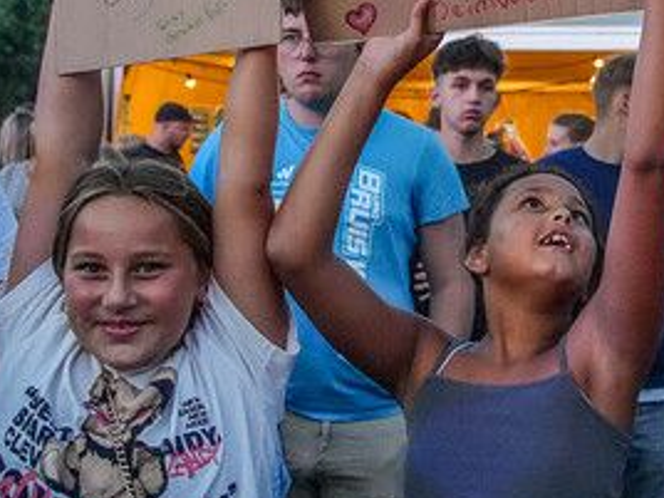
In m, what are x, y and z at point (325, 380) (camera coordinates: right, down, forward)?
(-0.01, 0.35, 3.66)

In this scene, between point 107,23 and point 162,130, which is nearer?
point 107,23

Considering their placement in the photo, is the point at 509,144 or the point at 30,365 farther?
the point at 509,144

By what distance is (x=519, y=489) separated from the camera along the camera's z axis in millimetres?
2288

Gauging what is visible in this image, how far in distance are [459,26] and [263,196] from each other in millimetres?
474

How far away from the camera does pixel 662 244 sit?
2.27 metres

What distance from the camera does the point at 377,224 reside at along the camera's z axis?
12.3ft

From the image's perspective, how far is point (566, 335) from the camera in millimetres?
2454

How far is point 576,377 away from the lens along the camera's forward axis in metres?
2.37

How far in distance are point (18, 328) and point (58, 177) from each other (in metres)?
0.28

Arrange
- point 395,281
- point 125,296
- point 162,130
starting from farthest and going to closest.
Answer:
point 162,130 > point 395,281 > point 125,296

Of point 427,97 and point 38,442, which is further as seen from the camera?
point 427,97

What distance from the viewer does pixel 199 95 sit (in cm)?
1375

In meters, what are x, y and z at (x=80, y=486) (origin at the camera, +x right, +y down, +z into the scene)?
(-0.41, 0.39, 2.31)

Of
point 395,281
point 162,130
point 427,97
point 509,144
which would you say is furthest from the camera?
point 427,97

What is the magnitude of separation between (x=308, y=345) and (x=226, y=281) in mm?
1258

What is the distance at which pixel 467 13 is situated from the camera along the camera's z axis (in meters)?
2.42

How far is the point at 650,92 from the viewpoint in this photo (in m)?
2.21

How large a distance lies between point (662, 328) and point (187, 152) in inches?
388

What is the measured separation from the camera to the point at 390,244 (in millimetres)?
3746

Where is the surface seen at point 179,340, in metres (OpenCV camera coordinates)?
(-0.26, 0.16, 2.41)

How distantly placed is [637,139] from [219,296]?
0.79 m

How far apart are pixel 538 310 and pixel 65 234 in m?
0.85
